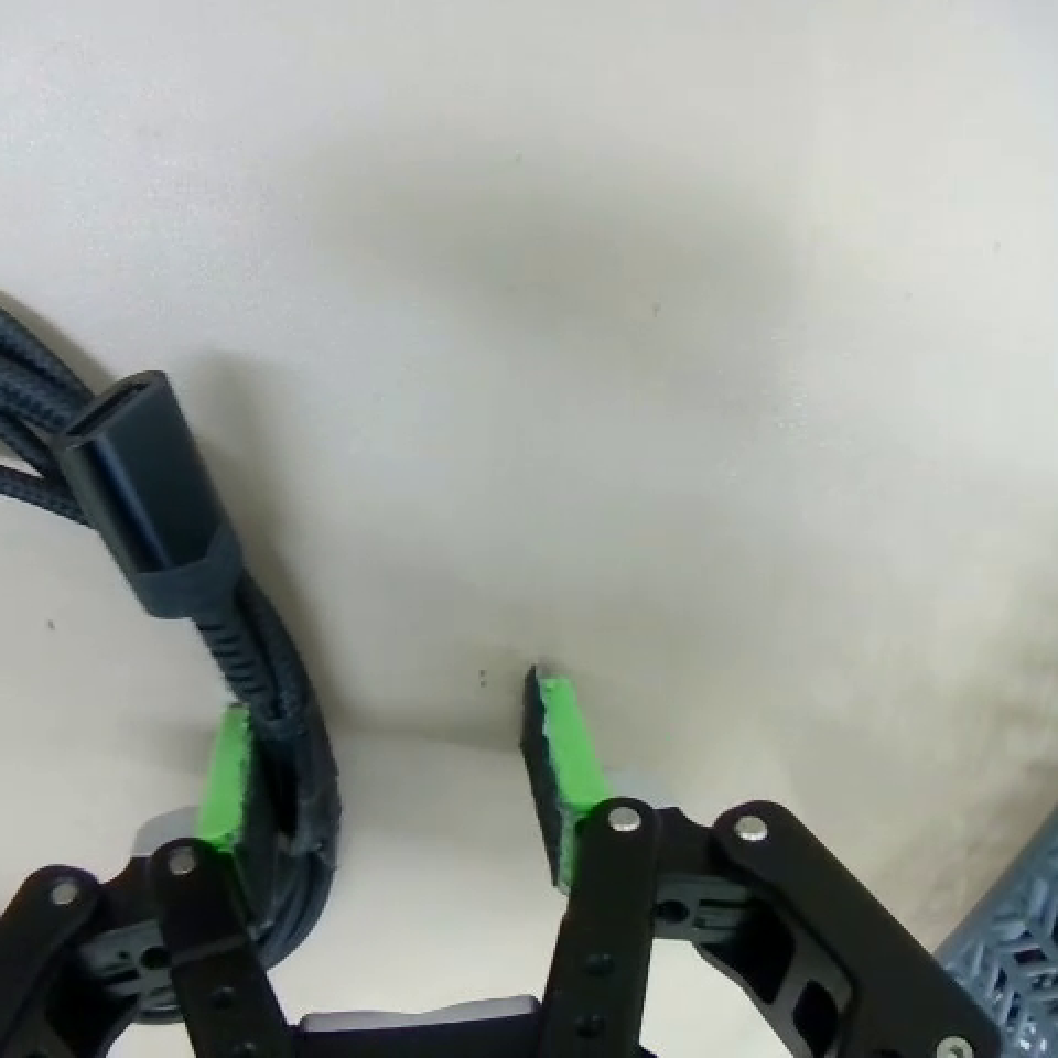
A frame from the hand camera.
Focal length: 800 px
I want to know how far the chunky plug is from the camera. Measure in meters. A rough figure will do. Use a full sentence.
The chunky plug is at a depth of 0.10 meters.

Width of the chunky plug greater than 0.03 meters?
No.

